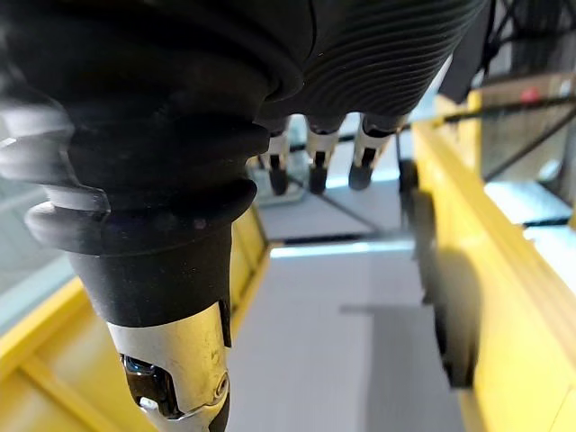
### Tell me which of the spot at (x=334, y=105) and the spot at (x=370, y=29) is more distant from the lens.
the spot at (x=334, y=105)

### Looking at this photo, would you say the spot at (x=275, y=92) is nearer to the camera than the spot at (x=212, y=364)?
yes

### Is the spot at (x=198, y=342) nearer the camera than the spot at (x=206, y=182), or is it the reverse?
the spot at (x=206, y=182)

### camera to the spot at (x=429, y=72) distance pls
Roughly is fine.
approx. 3 inches

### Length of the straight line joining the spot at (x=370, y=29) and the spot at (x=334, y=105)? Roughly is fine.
approx. 1 inch

